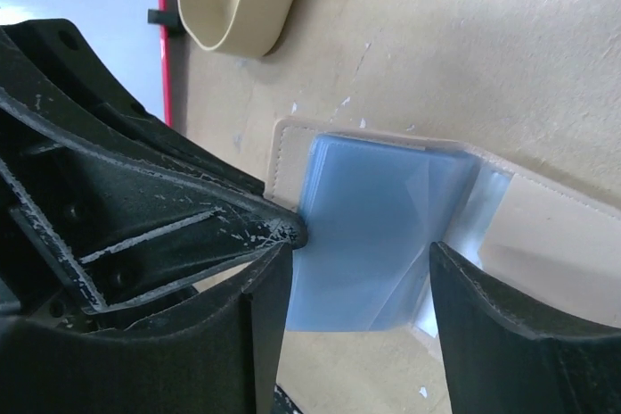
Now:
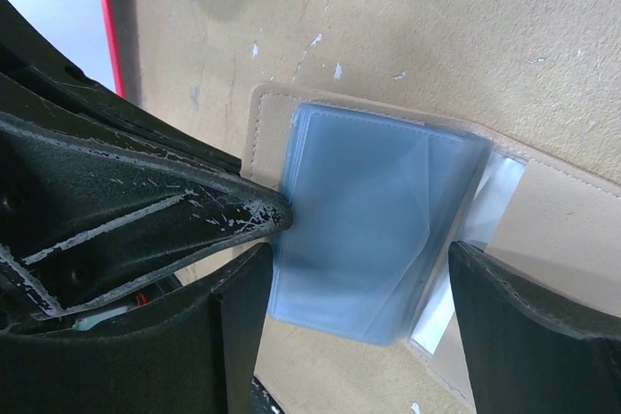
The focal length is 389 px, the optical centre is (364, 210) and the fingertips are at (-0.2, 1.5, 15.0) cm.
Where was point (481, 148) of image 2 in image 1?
[471, 165]
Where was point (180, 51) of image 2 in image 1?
[226, 107]
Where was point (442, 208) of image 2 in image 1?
[437, 218]
